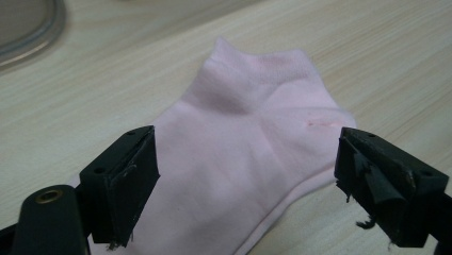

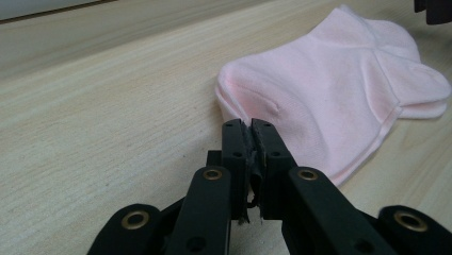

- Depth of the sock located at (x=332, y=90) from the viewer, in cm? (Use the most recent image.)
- Maybe 13.6 cm.
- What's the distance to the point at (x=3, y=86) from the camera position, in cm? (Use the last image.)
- The point at (x=3, y=86) sits about 11.0 cm away.
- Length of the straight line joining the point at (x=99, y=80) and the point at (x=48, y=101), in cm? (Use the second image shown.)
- About 2.5 cm.
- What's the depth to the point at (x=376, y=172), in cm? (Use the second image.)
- Roughly 12.5 cm from the viewpoint.
